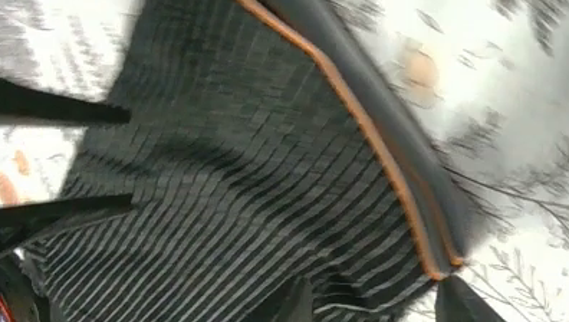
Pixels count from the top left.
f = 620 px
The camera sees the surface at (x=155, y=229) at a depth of 0.308 meters.
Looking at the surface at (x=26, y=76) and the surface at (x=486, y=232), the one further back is the surface at (x=26, y=76).
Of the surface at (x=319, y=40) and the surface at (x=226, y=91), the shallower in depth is the surface at (x=319, y=40).
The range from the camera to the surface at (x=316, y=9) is 0.201 meters.
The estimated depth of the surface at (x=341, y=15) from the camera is 0.198 meters.
